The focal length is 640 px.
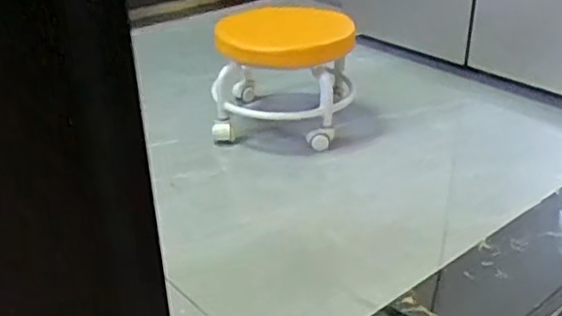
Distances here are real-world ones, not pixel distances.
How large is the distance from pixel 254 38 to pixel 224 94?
13.4 cm

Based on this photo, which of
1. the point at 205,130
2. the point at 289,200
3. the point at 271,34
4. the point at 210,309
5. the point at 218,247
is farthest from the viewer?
the point at 205,130

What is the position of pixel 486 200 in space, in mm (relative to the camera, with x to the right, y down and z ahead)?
(332, 68, 1021)

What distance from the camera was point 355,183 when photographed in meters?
1.065

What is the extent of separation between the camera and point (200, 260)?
2.884 feet

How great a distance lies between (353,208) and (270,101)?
438mm

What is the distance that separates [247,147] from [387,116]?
0.278m

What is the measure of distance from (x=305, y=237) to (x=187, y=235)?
0.574ft

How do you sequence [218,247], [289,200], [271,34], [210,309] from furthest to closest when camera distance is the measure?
[271,34] > [289,200] > [218,247] > [210,309]

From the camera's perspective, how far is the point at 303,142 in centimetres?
115.7

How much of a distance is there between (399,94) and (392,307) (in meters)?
0.628

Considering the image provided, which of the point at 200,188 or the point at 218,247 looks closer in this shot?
the point at 218,247

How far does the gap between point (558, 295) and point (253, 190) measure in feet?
1.653

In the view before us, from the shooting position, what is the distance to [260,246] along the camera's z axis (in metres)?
0.933

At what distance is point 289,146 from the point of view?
1.154 metres

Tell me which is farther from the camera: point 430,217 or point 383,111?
point 383,111

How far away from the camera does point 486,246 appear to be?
2.776 feet

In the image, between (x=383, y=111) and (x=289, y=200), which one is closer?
(x=289, y=200)

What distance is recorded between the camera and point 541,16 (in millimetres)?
1120

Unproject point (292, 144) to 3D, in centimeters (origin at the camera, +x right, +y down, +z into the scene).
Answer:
(2.1, -2.4, 115.6)

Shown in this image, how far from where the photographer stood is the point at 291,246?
0.937 meters

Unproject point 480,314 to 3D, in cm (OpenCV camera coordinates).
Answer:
(23.4, 18.3, 73.6)

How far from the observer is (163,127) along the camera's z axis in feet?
4.383
